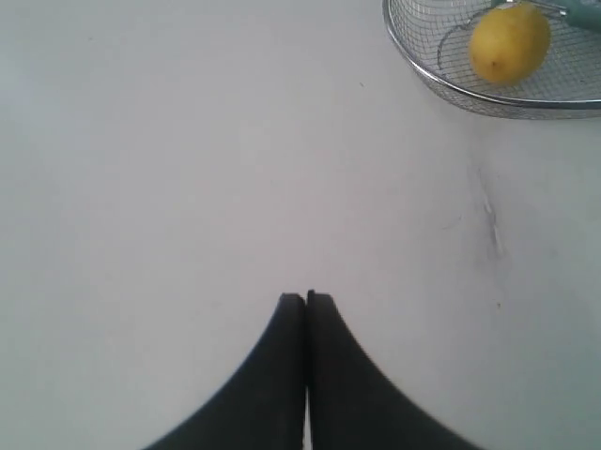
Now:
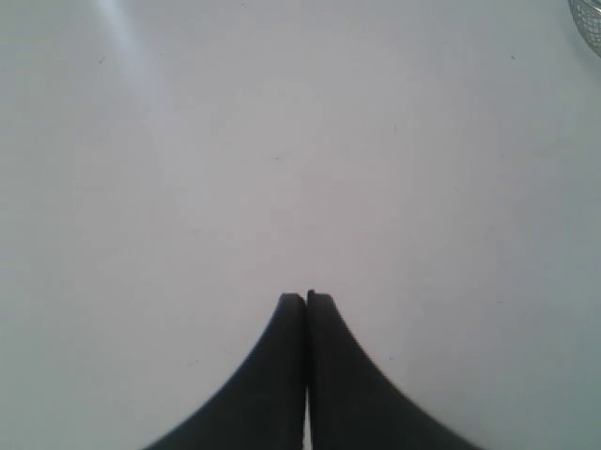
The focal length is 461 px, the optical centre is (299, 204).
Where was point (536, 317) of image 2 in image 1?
[401, 357]
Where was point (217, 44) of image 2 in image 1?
[84, 101]
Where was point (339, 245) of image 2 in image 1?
[246, 322]
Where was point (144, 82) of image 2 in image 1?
[18, 164]
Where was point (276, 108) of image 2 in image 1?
[162, 177]
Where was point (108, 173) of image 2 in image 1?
[13, 285]
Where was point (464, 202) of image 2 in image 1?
[340, 258]
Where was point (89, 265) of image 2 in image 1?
[25, 391]
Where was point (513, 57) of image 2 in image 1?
[365, 89]
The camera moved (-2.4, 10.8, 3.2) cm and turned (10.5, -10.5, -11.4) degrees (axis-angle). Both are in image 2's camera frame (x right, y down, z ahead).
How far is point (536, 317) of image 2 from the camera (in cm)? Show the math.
In image 1: (401, 357)
Lens distortion: small
Without the rotation = (401, 357) rotated by (-10.5, 10.5, 11.4) degrees = (461, 500)
Parallax in y = 500 - 317 = 183 px
Pixels from centre = 500 - 204 = 296 px
Depth = (focal length · move down - pixels from centre · move ahead) / parallax = (461 · 10.8 - 296 · 3.2) / 183 = (4978.8 - 947.2) / 183 = 4031.6 / 183 = 22.0 cm
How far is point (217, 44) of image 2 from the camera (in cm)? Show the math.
In image 1: (84, 101)
Lens distortion: small
Without the rotation = (84, 101) rotated by (-10.5, 10.5, 11.4) degrees = (198, 162)
Parallax in y = 162 - 44 = 118 px
Pixels from centre = 162 - 204 = -42 px
Depth = (focal length · move down - pixels from centre · move ahead) / parallax = (461 · 10.8 - (-42) · 3.2) / 118 = (4978.8 - (-134.4)) / 118 = 5113.2 / 118 = 43.3 cm
